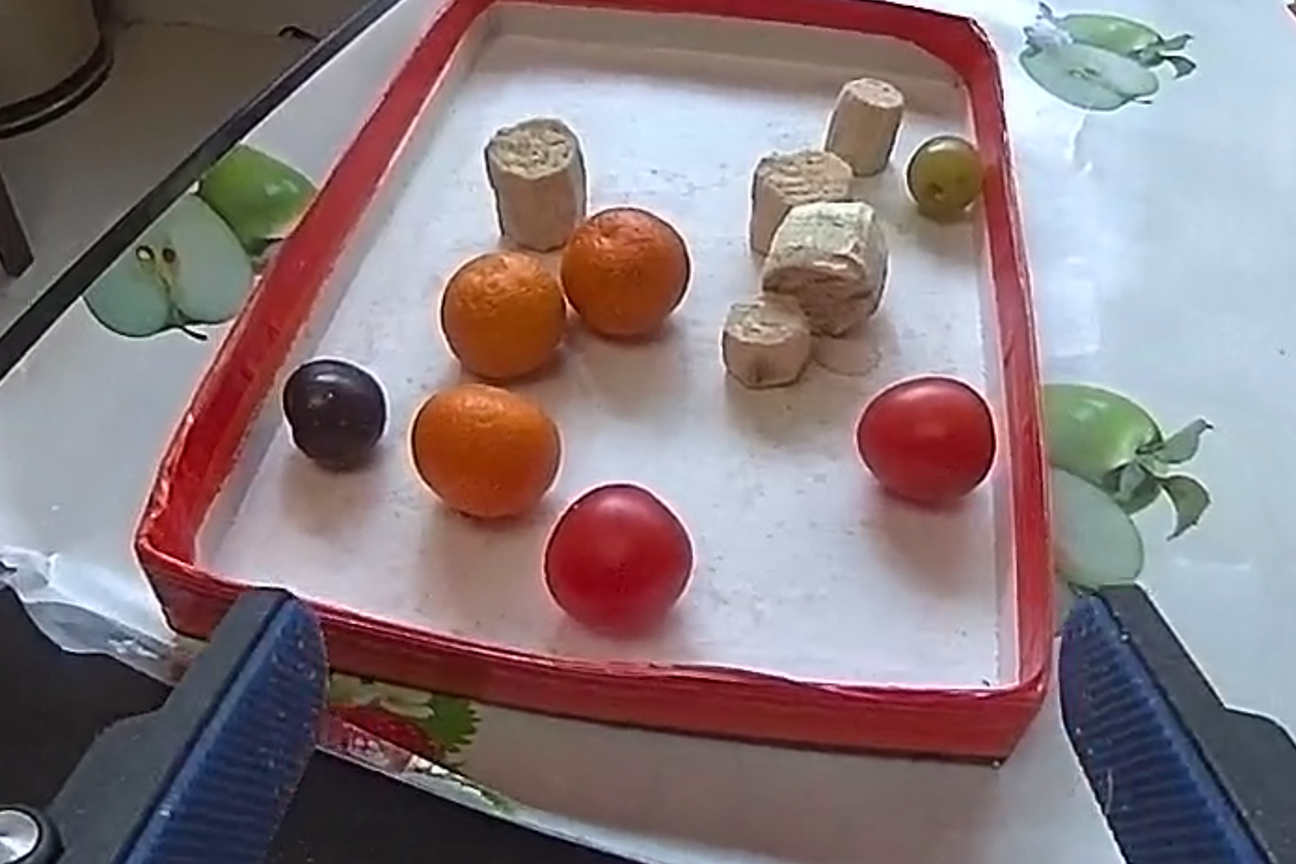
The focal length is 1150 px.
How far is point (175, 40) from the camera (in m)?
2.074
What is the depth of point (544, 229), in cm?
35.3
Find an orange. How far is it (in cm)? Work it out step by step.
Location: (483, 447)
Edge pixels: (415, 415), (550, 483)
Apparent size = sqrt((550 - 415)**2 + (483 - 415)**2) = 151 px
Physical size ~ 3.6 cm
Distance from the camera = focal length * physical size / apparent size = 1150 * 3.6 / 151 = 27.4 cm
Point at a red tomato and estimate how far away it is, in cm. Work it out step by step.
Location: (928, 438)
Edge pixels: (857, 440), (995, 440)
Apparent size = 995 - 857 = 138 px
Physical size ~ 3.5 cm
Distance from the camera = focal length * physical size / apparent size = 1150 * 3.5 / 138 = 29.2 cm
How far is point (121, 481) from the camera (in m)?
0.280
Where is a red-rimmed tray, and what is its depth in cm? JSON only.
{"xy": [844, 615], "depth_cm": 26.4}
